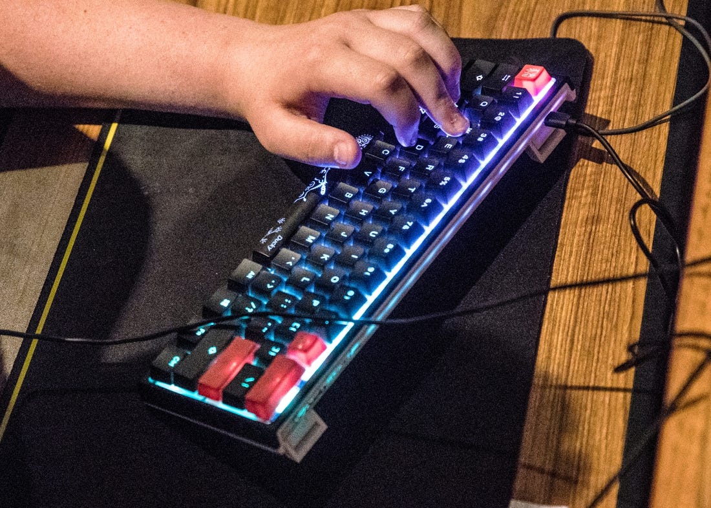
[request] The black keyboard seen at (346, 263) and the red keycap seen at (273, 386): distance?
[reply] Around 8.6 cm
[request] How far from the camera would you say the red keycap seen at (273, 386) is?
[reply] Around 58.3 cm
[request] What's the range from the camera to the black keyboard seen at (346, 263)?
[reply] Around 62.7 cm
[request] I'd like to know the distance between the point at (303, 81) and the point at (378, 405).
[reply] Around 20.3 cm
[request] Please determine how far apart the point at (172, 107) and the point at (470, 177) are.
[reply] Around 22.2 cm
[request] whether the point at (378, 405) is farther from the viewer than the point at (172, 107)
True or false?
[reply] False
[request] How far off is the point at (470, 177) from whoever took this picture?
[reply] Around 65.5 cm
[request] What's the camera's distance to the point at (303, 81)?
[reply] Around 68.1 cm
